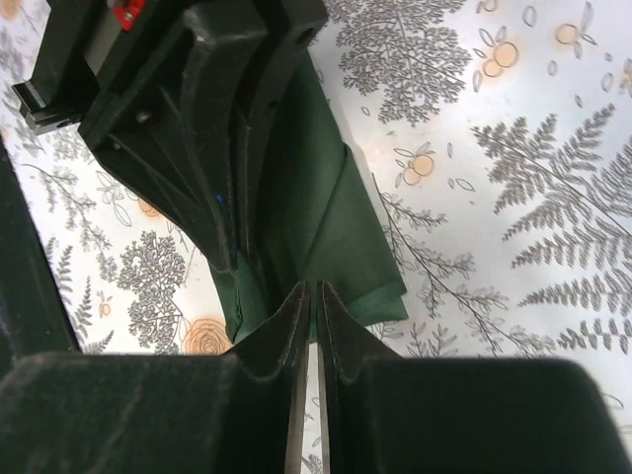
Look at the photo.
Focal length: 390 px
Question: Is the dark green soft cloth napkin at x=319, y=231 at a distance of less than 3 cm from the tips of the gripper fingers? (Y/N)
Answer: N

